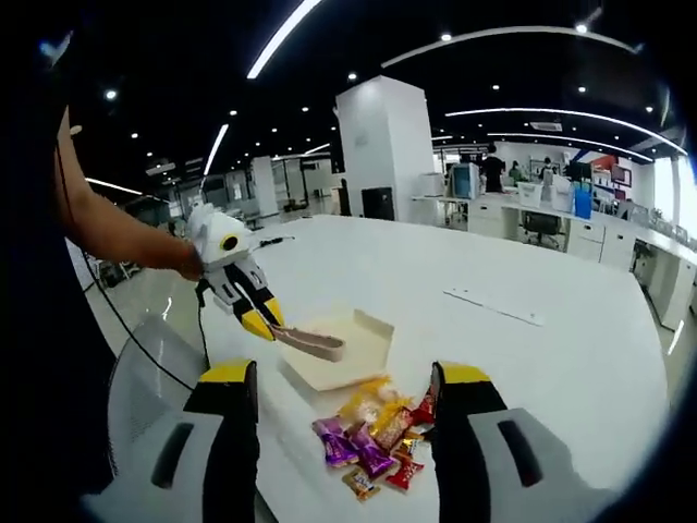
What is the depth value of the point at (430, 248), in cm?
90.6 centimetres

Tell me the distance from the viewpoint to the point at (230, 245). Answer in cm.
28.4 centimetres

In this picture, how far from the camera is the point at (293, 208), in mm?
5824 millimetres

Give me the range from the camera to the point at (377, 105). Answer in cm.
261.6 centimetres

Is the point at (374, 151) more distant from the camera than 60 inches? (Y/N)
Y

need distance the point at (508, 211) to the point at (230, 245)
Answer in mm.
2689 millimetres

